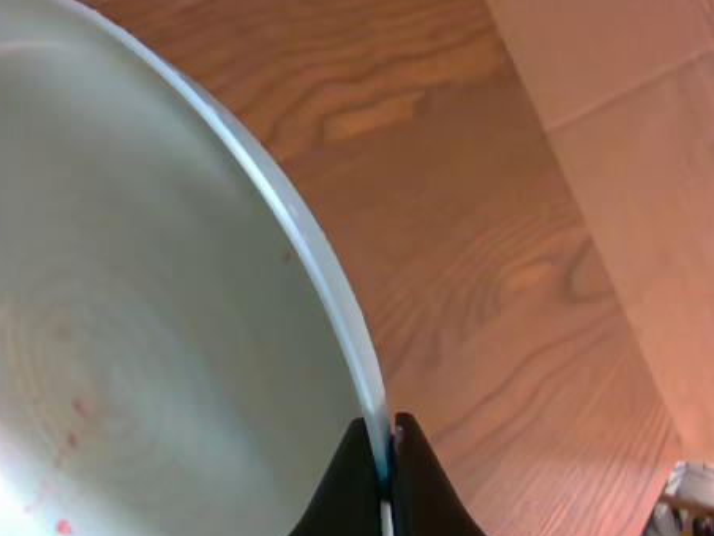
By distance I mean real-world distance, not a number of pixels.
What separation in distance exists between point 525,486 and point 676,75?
0.380 metres

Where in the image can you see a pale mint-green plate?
(76, 318)

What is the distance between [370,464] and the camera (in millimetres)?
75

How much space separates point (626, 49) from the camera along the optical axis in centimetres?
46.4

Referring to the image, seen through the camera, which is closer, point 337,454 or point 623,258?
point 337,454

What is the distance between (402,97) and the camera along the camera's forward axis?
42.9 cm

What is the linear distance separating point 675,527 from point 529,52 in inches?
75.76

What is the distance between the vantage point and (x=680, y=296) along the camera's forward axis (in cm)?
51.6

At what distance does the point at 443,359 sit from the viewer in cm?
39.0

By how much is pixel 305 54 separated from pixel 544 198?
0.280 meters

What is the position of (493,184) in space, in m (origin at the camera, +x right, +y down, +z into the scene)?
(0.127, -0.078, 0.474)

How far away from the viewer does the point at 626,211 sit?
1.705ft

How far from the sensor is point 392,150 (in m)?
0.409

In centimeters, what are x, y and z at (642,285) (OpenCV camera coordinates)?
(30.5, 1.9, 53.8)

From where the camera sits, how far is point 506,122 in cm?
50.8

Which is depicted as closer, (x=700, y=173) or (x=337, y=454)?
(x=337, y=454)

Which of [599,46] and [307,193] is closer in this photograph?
[307,193]

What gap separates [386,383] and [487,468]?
0.117 meters
